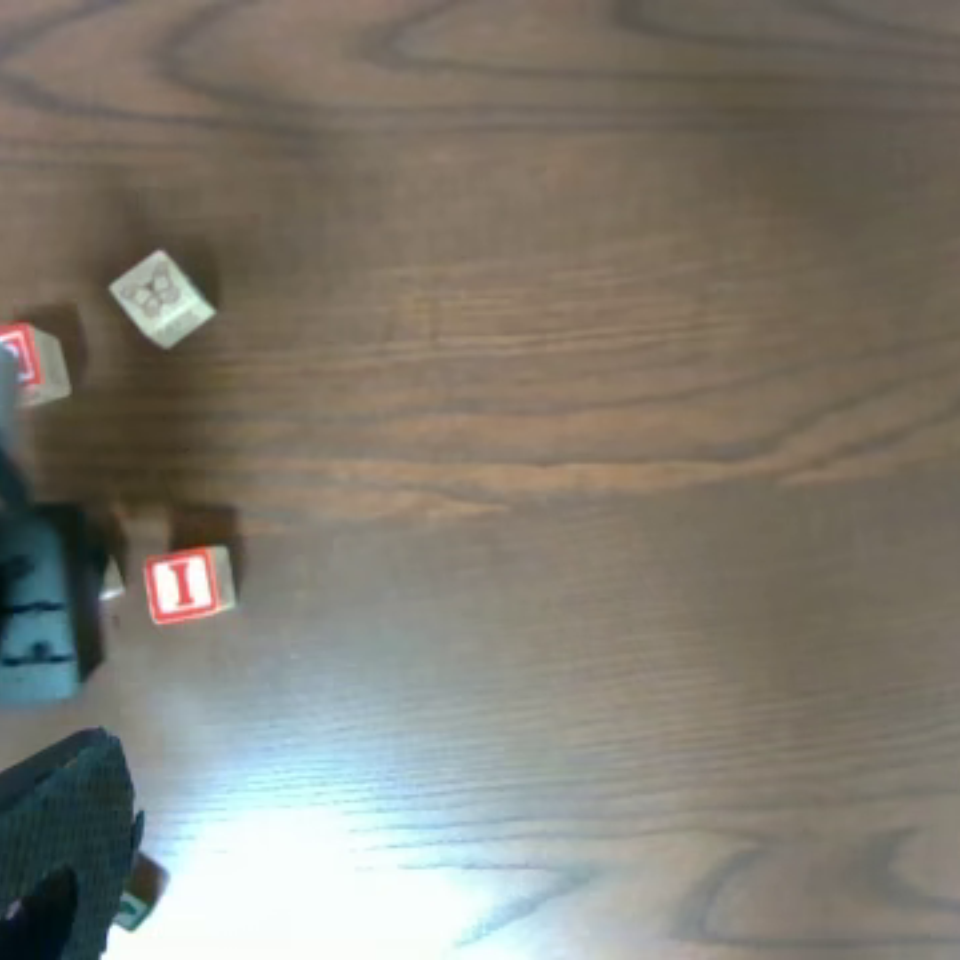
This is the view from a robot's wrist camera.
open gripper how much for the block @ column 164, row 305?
3.2 cm
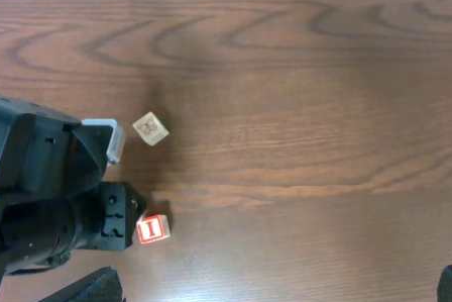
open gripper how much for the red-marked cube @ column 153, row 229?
3.7 cm
